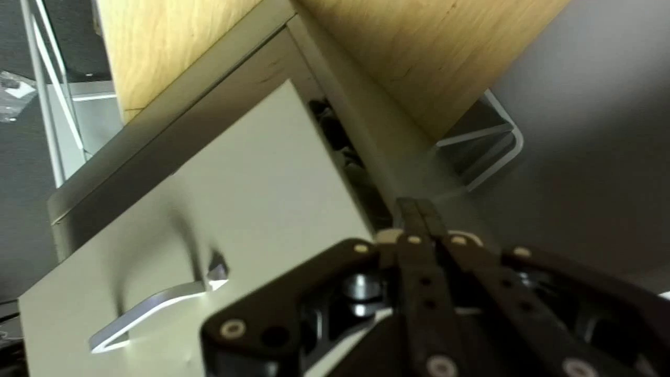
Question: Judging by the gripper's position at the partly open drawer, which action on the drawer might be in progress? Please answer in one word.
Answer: Closing

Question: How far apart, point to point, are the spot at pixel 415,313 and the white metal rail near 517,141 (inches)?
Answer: 44.6in

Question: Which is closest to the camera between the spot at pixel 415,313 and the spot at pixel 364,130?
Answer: the spot at pixel 415,313

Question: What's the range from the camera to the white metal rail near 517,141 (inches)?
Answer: 43.0in

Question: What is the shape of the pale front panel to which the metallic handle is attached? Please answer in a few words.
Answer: Flat and rectangular

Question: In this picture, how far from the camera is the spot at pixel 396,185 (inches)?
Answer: 10.6in

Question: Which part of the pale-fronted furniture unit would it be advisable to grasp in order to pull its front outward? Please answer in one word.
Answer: Handle

